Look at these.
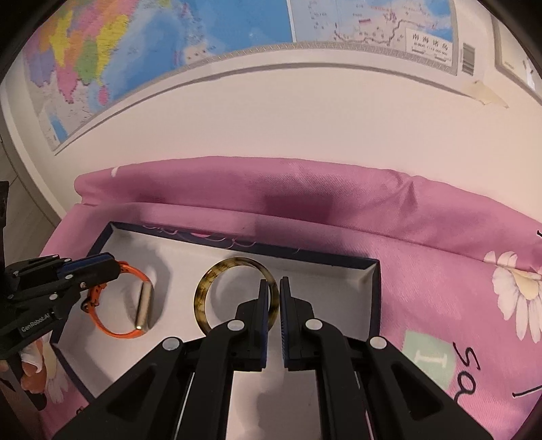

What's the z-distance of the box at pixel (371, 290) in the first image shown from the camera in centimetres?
12.9 cm
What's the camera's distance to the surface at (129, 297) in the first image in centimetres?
16.8 cm
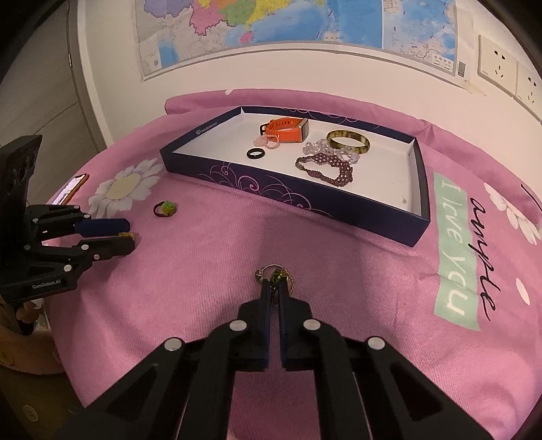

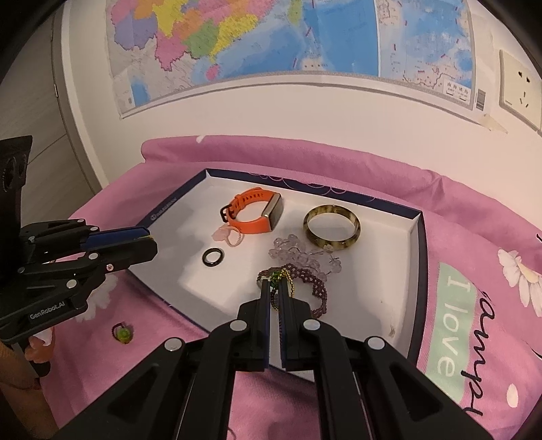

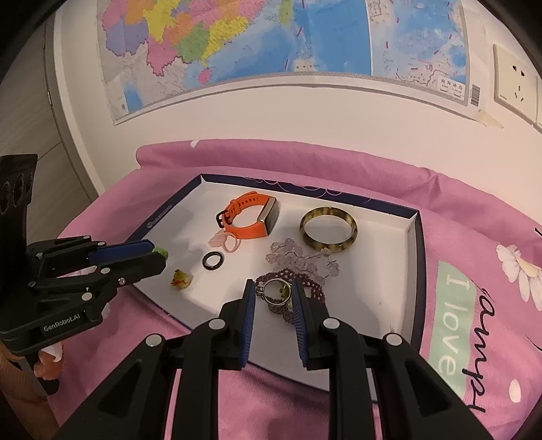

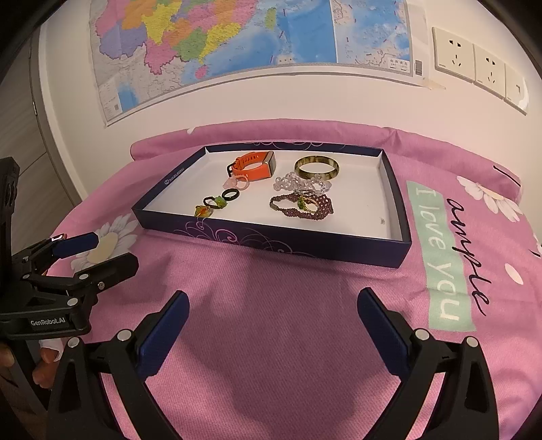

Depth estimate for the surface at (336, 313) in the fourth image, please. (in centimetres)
15.3 cm
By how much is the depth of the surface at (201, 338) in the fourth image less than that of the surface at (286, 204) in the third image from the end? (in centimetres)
18.0 cm
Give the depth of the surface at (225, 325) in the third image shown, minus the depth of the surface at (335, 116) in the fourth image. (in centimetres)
-17.0 cm
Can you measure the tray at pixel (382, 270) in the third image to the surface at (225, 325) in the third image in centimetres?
15.5 cm
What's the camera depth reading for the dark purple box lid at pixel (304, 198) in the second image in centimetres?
16.6 cm
